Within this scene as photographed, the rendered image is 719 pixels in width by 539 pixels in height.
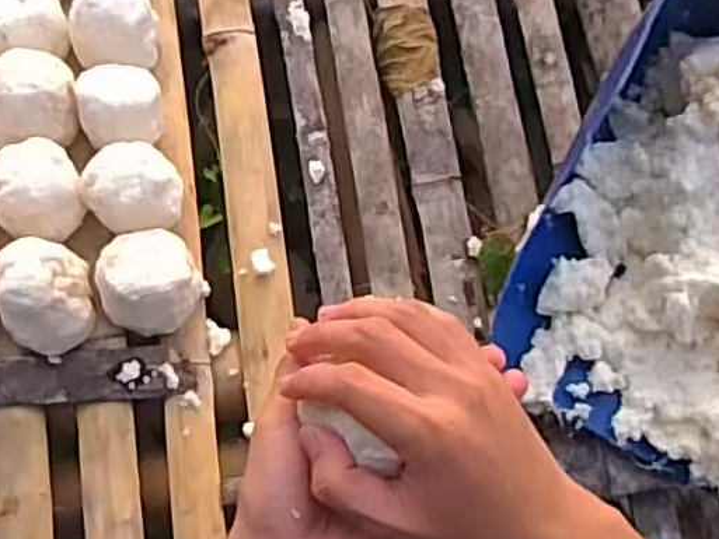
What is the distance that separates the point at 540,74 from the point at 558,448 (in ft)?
1.04

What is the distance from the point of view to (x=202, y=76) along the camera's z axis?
73.9 cm

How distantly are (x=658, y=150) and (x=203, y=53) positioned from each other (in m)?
0.37

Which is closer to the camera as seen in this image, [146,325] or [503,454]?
[503,454]

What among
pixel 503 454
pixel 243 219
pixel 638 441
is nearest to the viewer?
pixel 503 454

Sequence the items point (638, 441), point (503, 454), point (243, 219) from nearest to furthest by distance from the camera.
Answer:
point (503, 454)
point (638, 441)
point (243, 219)

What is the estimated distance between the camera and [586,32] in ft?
2.54

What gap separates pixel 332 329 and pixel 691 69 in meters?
0.38

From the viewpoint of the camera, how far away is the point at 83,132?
2.218 ft

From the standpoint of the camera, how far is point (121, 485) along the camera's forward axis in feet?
1.97

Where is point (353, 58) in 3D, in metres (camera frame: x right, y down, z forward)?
(-0.006, -0.176, 0.734)

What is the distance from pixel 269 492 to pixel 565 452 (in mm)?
296

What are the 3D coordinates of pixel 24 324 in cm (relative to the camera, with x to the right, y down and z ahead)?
(-23.4, 3.8, 58.9)

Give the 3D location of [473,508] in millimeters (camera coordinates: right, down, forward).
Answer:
(50, 107, 384)

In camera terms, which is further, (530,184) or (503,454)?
(530,184)

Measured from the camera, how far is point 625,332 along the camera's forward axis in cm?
63.5

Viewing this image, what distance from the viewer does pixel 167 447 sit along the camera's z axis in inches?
24.06

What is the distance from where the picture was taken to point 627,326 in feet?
2.09

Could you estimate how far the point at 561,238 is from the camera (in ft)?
2.14

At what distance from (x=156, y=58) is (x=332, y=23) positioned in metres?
0.15

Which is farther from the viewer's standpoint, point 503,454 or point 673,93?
point 673,93

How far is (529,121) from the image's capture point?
29.02 inches

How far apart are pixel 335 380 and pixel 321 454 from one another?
0.04 metres
